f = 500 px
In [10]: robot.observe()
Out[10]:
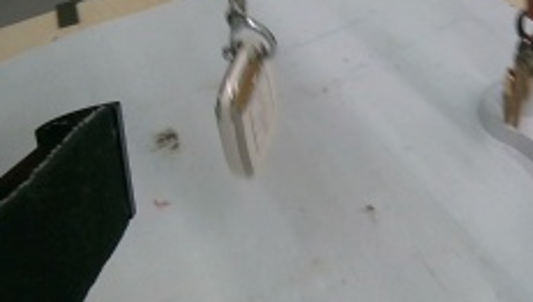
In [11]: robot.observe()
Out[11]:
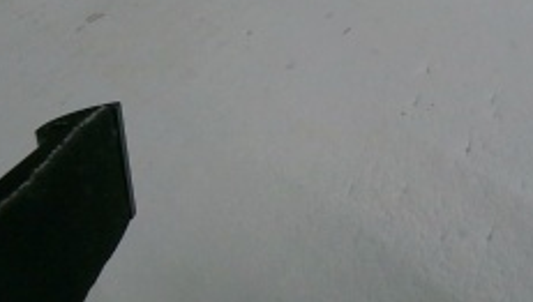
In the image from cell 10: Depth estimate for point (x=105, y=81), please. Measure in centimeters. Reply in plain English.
Approximately 42.8 centimeters.
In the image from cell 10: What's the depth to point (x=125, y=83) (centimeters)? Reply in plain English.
Its depth is about 42.4 centimeters.
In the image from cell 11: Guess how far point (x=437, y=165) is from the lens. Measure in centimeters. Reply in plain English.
About 16.4 centimeters.
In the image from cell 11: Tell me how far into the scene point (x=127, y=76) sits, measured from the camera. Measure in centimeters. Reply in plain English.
About 21.9 centimeters from the camera.
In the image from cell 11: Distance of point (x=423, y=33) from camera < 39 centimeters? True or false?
true
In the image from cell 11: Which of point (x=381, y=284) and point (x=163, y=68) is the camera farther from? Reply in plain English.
Probably point (x=163, y=68).
